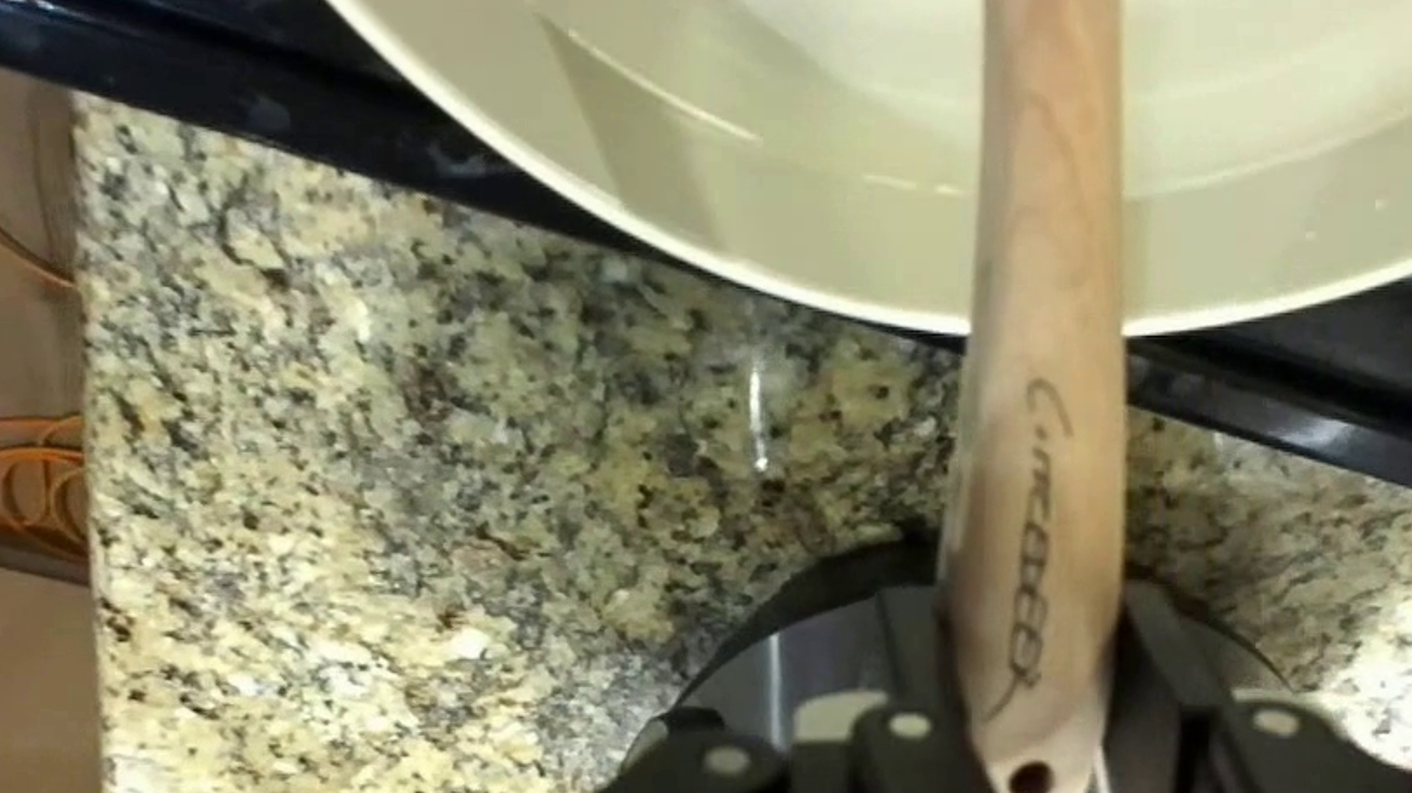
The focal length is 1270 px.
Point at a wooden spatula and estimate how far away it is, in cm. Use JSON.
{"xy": [1035, 505], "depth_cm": 16.0}
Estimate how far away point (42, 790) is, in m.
1.33
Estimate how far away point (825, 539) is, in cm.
43.1
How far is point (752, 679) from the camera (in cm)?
39.4
